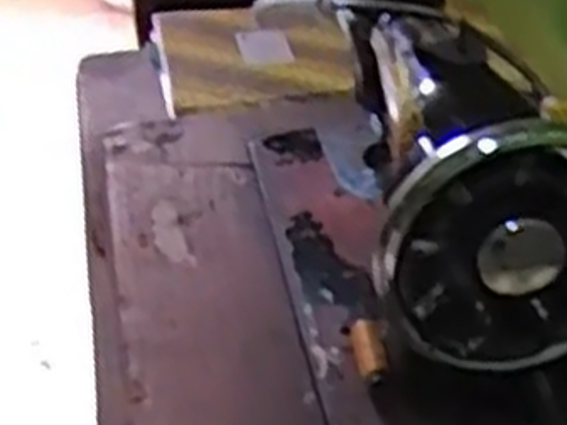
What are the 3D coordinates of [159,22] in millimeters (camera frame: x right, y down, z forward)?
(-111, -172, 1194)

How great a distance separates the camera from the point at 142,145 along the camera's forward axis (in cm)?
101.4

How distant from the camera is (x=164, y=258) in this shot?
87.6 cm

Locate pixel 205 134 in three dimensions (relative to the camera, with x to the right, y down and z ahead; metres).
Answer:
(-0.060, -0.061, 1.024)

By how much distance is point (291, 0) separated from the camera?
848 millimetres

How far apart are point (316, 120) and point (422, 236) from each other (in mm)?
427

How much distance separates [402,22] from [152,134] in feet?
0.987

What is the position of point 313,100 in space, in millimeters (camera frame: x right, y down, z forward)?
(24, -91, 1058)

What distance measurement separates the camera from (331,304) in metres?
0.828

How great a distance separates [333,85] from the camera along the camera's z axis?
1.061 m

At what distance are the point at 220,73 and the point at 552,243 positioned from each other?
551 mm

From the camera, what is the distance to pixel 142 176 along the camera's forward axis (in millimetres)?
979

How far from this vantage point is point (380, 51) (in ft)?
2.646

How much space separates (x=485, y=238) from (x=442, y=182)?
0.131ft

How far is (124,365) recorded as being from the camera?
0.807 metres

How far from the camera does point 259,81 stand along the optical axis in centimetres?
109.9
